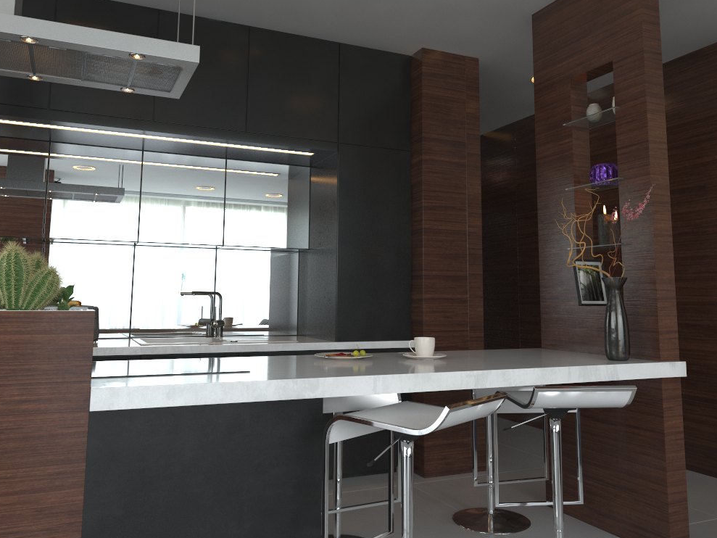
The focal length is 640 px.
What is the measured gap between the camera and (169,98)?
3.36 metres

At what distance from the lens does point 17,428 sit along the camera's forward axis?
1696mm

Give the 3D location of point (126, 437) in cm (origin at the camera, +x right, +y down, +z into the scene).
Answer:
(-69, 50, 197)

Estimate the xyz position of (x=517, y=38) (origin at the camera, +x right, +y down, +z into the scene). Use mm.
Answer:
(946, -1373, 3708)

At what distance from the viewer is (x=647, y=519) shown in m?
2.71

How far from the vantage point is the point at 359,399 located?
2.54 m

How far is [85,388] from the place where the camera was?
5.79 feet

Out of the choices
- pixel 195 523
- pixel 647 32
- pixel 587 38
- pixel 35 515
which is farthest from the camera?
pixel 587 38

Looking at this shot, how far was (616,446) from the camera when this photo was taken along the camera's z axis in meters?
2.86

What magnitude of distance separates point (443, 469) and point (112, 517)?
2.24 meters

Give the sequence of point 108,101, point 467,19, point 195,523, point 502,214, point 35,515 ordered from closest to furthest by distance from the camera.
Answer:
point 35,515, point 195,523, point 108,101, point 467,19, point 502,214

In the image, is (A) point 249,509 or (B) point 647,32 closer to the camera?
(A) point 249,509

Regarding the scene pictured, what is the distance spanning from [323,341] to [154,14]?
6.64 feet

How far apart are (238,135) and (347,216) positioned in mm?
779

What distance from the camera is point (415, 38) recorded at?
12.2ft

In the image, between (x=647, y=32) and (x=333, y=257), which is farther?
(x=333, y=257)

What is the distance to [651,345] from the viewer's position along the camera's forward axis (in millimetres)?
2685

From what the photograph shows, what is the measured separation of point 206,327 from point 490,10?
253 centimetres

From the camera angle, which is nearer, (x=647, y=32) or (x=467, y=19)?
(x=647, y=32)

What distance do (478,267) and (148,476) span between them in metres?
2.47

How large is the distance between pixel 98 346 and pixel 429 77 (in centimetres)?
242

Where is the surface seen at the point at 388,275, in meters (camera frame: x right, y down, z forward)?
(0.18, 0.04, 3.85)

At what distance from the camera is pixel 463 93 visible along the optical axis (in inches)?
156
